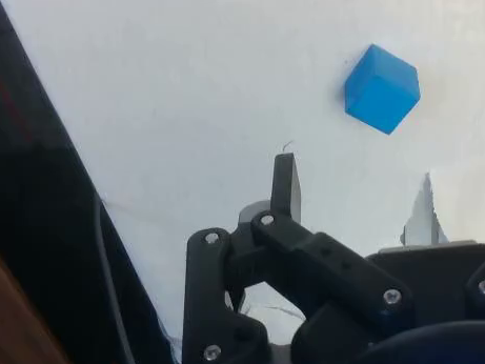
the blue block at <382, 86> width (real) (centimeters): 6.6
